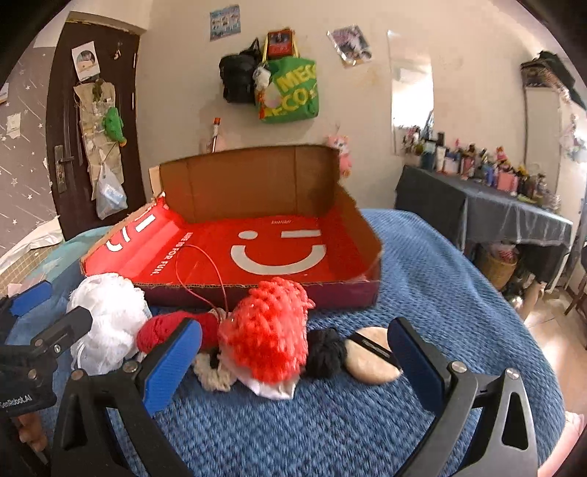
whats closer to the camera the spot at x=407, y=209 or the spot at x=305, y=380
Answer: the spot at x=305, y=380
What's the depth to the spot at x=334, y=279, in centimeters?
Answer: about 25.4 centimeters
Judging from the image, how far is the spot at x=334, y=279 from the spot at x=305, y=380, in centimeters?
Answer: about 12.8 centimeters
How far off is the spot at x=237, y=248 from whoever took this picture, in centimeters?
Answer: about 32.4 centimeters
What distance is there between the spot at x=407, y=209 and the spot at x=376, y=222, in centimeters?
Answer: about 91.9 centimeters
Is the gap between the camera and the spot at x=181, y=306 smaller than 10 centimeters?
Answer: no
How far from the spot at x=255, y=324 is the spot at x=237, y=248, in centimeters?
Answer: about 21.3 centimeters
